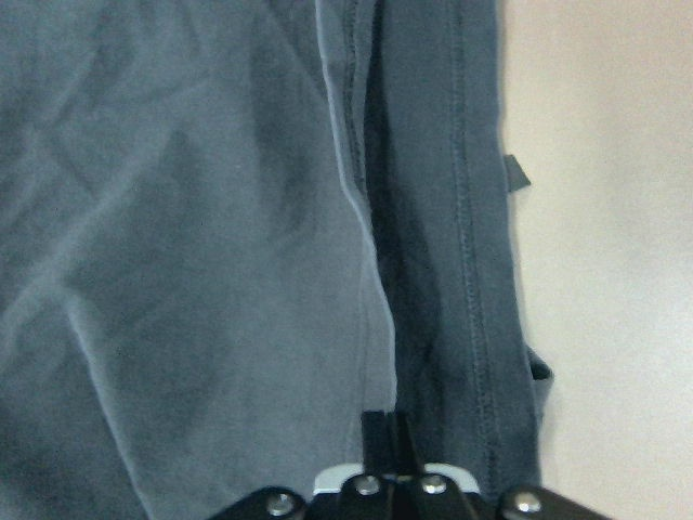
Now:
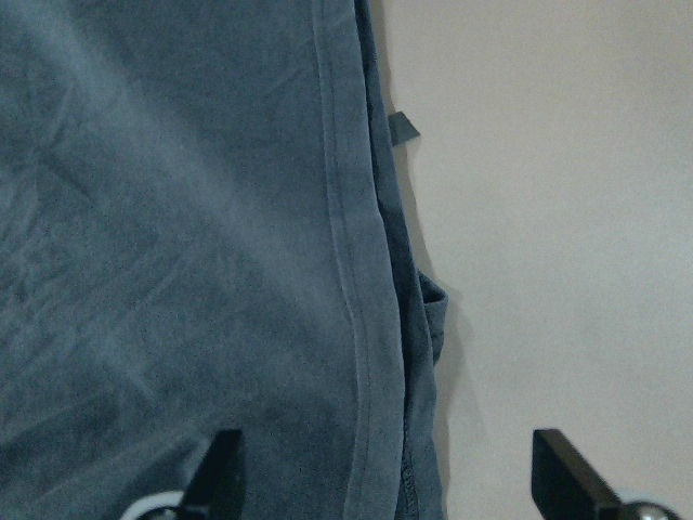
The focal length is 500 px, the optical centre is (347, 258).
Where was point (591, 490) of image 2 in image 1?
on the gripper
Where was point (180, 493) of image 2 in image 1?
out of view
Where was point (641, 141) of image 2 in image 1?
out of view
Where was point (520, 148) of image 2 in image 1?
out of view
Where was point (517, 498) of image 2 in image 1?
out of view
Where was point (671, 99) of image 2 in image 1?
out of view
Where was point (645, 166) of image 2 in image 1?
out of view
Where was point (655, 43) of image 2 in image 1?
out of view
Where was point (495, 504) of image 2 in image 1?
out of view
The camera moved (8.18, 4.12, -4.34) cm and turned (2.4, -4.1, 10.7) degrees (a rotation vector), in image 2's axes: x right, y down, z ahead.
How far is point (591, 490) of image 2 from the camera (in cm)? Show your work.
In image 1: it moves with the camera, so can't triangulate
Depth ≈ 10.5 cm
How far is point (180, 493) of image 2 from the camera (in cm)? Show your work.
In image 1: out of view, so can't triangulate
Depth ≈ 21.5 cm
